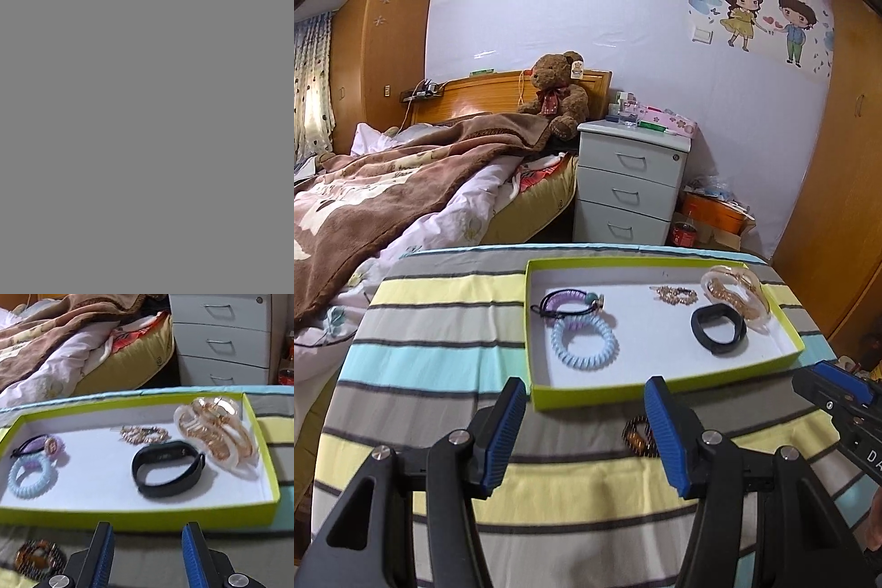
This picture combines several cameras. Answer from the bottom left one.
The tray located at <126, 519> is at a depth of 186mm.
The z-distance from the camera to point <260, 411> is 298mm.
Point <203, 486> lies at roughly 225mm from the camera.
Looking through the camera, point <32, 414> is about 321mm away.
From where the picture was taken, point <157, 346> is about 983mm away.
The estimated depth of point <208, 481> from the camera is 228mm.
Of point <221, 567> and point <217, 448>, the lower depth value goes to point <221, 567>.
